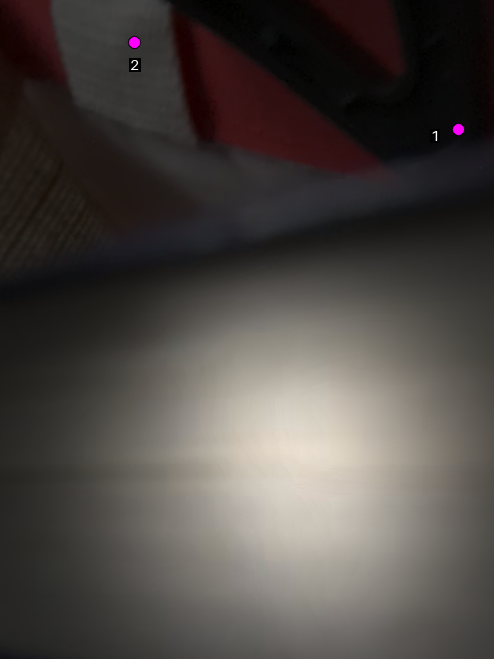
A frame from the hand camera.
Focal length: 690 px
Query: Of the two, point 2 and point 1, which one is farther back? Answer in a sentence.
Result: Between point 2 and point 1, the one lying at greater depth is point 2.
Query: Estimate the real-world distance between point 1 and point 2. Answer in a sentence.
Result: Measured in 3D, the distance from point 1 to point 2 is 6.1 cm.
